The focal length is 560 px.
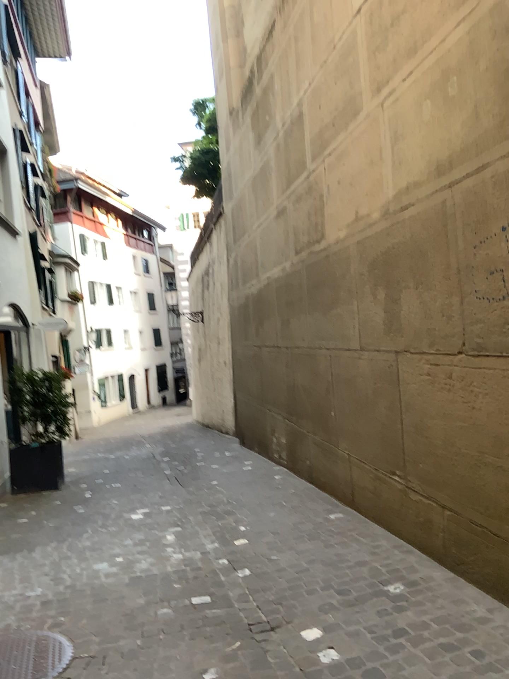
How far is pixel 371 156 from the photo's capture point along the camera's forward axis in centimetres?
394

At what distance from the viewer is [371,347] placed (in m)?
4.20

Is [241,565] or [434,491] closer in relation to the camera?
[434,491]

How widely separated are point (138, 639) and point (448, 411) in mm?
2049

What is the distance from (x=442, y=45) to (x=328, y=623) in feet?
9.91

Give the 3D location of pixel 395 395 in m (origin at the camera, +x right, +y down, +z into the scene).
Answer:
(0.97, 0.43, 3.86)

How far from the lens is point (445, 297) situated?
123 inches

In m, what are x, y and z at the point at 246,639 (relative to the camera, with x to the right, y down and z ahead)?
(-0.03, 1.51, 2.77)

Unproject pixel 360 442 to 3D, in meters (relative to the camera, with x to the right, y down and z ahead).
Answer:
(0.87, 0.90, 4.55)

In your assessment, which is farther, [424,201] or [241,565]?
[241,565]

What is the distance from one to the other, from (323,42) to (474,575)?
414 centimetres

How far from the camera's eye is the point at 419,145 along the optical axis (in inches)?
129

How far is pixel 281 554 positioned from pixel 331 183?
117 inches

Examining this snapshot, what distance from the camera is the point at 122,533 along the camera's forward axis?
4.71 m

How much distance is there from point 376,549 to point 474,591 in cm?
89

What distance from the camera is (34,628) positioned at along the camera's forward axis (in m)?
3.11

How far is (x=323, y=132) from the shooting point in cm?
488

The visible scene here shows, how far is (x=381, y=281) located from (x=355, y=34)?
5.87 ft

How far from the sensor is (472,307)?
2879 millimetres

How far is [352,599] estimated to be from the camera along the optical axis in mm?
3045
